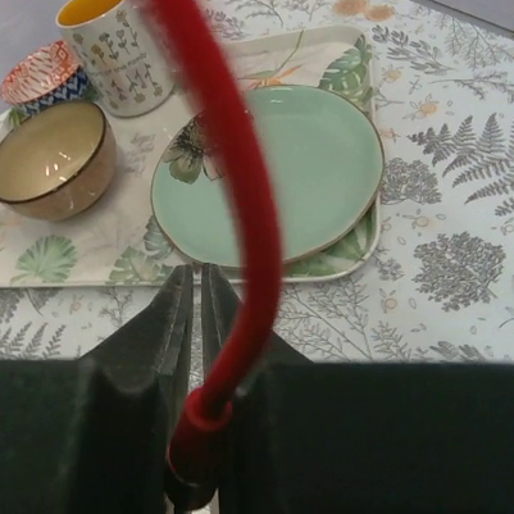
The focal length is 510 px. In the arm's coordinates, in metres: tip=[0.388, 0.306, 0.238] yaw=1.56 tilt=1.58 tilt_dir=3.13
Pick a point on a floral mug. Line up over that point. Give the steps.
Floral mug: at (112, 46)
Where the gripper would land: (313, 465)
Offset right in the picture ≈ -0.130 m
Offset up in the picture ≈ 0.363 m
Picture right, in the arm's axes = (cos(yaw), sin(yaw)) = (cos(1.56), sin(1.56)) = (0.011, 1.000)
Picture up, in the arm's axes = (-sin(yaw), cos(yaw)) = (-1.000, 0.011)
Move = offset right * picture right + offset up * picture up = -0.130 * (0.011, 1.000) + 0.363 * (-1.000, 0.011) = (-0.364, -0.126) m
New position = tip + move = (0.388, 0.306) + (-0.364, -0.126) = (0.024, 0.180) m
Distance to move = sqrt((-0.364)^2 + (-0.126)^2) = 0.385 m
Lined up already (within 0.02 m)? 0.385 >= 0.02, so no
